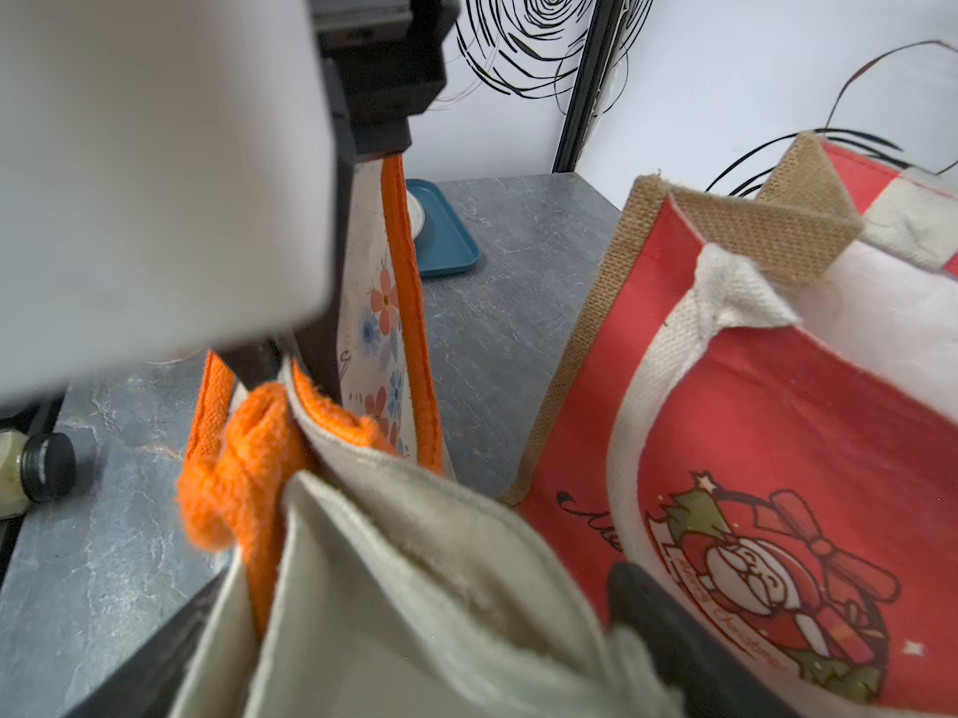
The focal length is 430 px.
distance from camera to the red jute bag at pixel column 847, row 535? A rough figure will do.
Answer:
16 centimeters
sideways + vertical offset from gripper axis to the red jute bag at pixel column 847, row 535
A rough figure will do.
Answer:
16 centimeters to the right, 5 centimeters down
